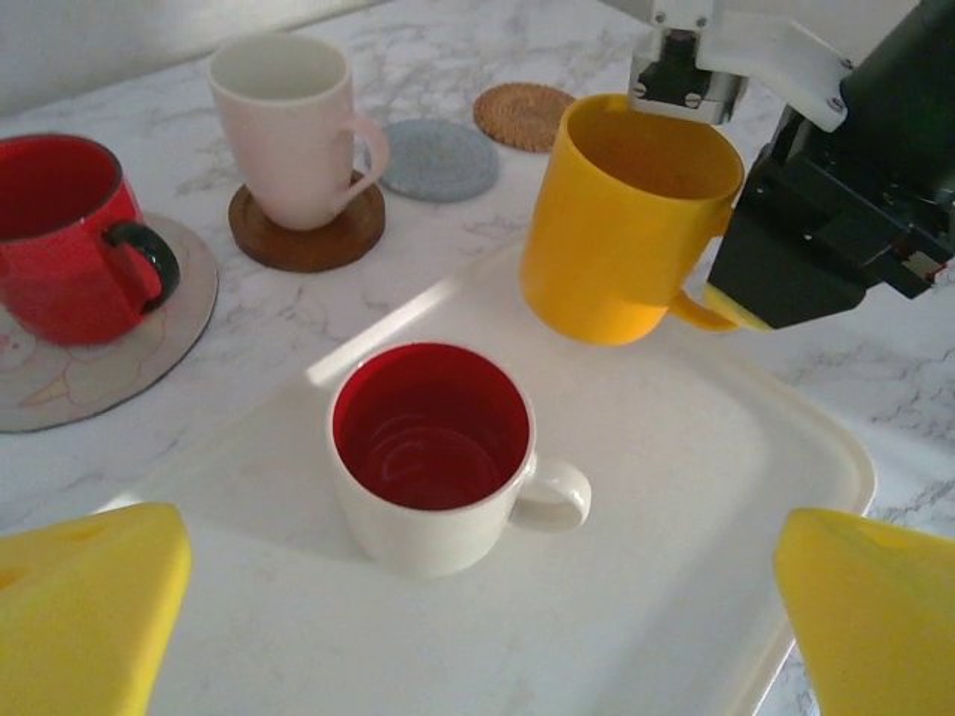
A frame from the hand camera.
[request] If you want to line up with the yellow cup at (634, 217), is it a left or a right move?
[reply] Right
[request] Of the grey-blue coaster at (437, 160) and the red-lined white cup at (433, 455), which is nearer to your fingertips?
[reply] The red-lined white cup
[request] How far past the fingertips, in the pointing direction, is the yellow cup at (634, 217)? In cm, please. Roughly is fine.
[reply] 16 centimeters
[request] gripper pushed 69 centimeters where it points... still short of the brown coaster at (306, 239)?
[reply] No
[request] What translation of the gripper, in its own frame, lands the fingertips on the pale cup at (291, 127)? In cm, please. Roughly is fine.
[reply] 11 centimeters to the left, 2 centimeters up, 28 centimeters forward
[request] depth of the white tray at (702, 492)
In cm, please. Roughly is fine.
[reply] 31 centimeters
[request] Relative to my gripper, is the brown coaster at (306, 239) on the left or the right?
[reply] Left
